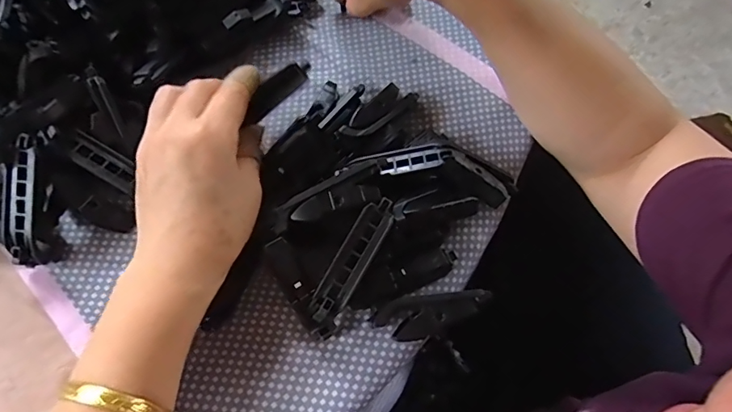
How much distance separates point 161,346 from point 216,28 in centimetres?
21.2

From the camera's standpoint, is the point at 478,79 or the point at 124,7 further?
the point at 478,79

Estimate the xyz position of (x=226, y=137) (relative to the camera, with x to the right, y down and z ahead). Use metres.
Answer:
(-0.074, -0.036, 0.249)

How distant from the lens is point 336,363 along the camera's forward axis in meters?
0.28

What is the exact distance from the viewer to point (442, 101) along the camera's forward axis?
0.34 m

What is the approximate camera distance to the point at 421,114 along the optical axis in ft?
1.11

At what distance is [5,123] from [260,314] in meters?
0.18

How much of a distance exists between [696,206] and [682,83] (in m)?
1.38

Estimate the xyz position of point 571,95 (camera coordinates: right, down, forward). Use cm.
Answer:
(13.1, -7.0, 29.9)

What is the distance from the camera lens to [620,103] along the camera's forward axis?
0.985ft

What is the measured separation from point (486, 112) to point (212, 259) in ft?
0.71

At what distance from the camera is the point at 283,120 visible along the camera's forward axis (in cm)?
33.3

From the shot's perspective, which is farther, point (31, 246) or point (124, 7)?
point (124, 7)

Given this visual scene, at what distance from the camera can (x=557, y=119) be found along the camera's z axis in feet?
1.04

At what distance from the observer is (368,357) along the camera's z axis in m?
0.28

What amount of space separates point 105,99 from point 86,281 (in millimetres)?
111

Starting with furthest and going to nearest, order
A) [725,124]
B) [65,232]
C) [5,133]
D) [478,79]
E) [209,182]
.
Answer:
[725,124]
[478,79]
[65,232]
[5,133]
[209,182]

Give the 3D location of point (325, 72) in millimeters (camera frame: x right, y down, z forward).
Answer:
(-30, -98, 345)

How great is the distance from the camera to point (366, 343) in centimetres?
27.9

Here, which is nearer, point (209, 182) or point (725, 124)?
point (209, 182)

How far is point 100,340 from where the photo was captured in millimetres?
224

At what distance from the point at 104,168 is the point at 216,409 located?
6.19 inches

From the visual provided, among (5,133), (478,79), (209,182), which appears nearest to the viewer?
(209,182)
